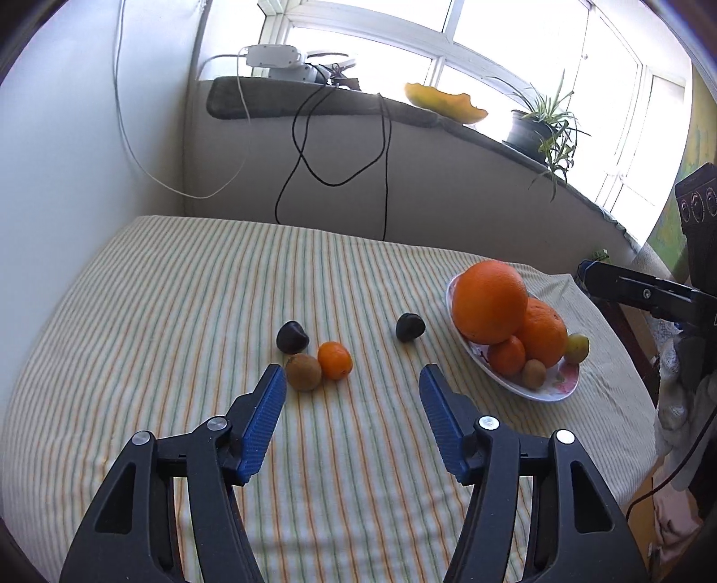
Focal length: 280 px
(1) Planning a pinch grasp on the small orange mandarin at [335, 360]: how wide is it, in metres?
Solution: 0.023 m
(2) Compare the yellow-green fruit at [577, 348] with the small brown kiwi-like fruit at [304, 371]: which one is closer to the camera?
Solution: the small brown kiwi-like fruit
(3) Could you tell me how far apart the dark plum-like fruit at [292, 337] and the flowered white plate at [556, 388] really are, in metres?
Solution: 0.243 m
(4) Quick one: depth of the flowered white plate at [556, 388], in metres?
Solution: 0.198 m
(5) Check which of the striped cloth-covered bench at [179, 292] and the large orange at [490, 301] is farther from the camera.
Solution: the striped cloth-covered bench
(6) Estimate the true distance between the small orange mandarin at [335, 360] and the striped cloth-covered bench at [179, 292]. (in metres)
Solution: 0.158 m
